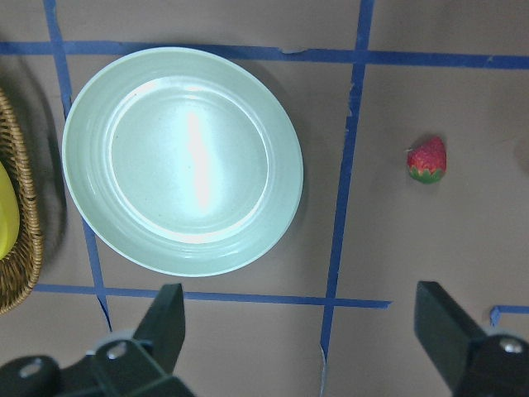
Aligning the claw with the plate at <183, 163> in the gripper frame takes 9.1 cm to the left and 3.1 cm up.
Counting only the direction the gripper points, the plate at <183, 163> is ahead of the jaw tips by 18.2 cm.
